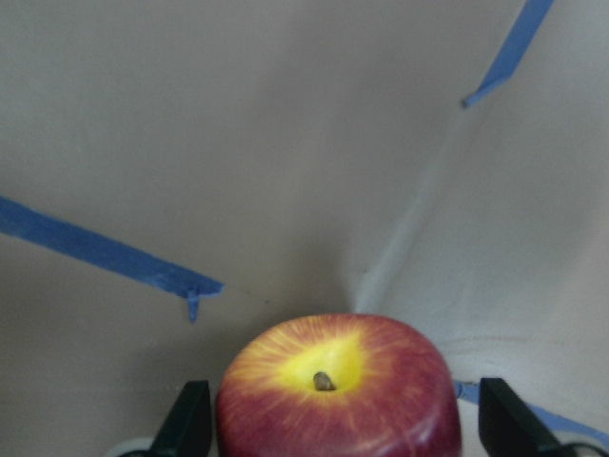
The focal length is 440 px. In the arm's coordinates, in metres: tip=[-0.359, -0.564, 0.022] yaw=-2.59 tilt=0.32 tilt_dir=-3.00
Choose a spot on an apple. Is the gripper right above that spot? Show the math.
Apple: pixel (339, 396)
Going straight down, the gripper lands at: (327, 366)
Offset right in the picture ≈ -0.013 m, ignoring height (the point only appears right of the landing spot because of the viewpoint)
Offset up in the picture ≈ 0.021 m, ignoring height (the point only appears below the landing spot because of the viewpoint)
Picture right, in the arm's axes = (cos(yaw), sin(yaw)) = (cos(-2.59), sin(-2.59)) = (-0.852, -0.524)
Picture up, in the arm's axes = (-sin(yaw), cos(yaw)) = (0.524, -0.852)
Move = offset right × picture right + offset up × picture up = -0.013 × (-0.852, -0.524) + 0.021 × (0.524, -0.852) = (0.022, -0.011) m
New position = tip + move = (-0.359, -0.564) + (0.022, -0.011) = (-0.337, -0.575) m
Distance to move = √(0.022² + (-0.011)²) = 0.025 m
Lined up (within 0.02 m)? 0.025 ≥ 0.02, so no
